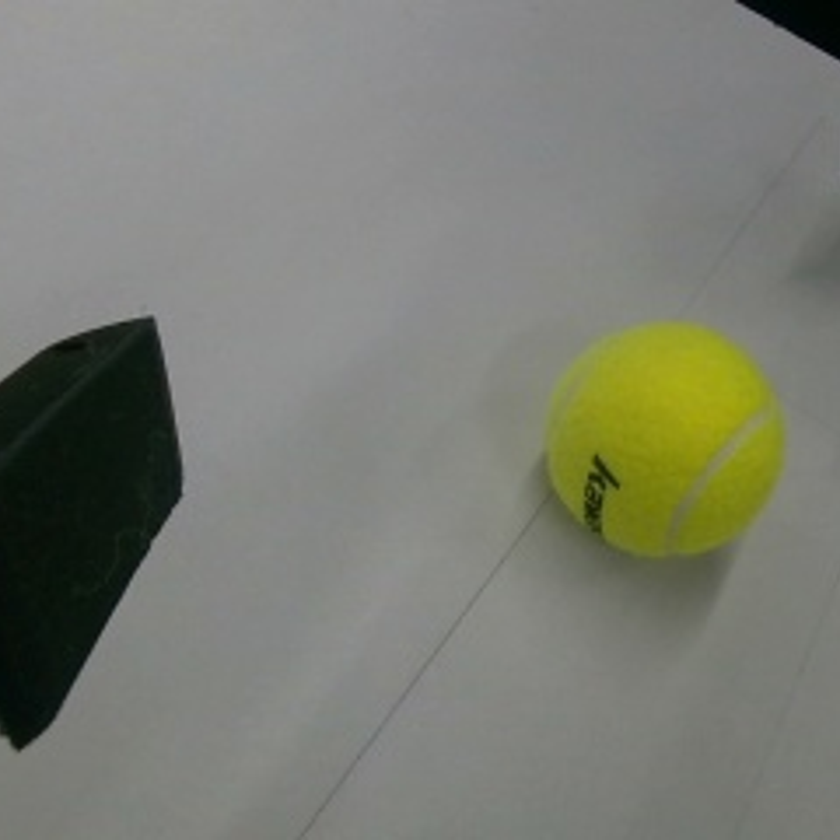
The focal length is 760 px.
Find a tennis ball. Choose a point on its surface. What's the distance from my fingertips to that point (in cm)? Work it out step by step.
Where the fingertips would meet: pixel (502, 387), depth ~ 10.8 cm
Tennis ball: pixel (663, 418), depth ~ 19.1 cm
Ahead = object depth - fingertip depth = 19.1 - 10.8 = 8.3 cm
Right of the fingertips ~ 4.4 cm
Down from the fingertips ~ 0.4 cm
Straight-line distance = sqrt(ahead**2 + right**2 + down**2) = sqrt(8.3**2 + 4.4**2 + 0.4**2) = 9.4 cm
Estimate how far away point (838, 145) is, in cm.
38.6
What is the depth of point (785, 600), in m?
0.241
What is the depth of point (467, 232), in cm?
29.3
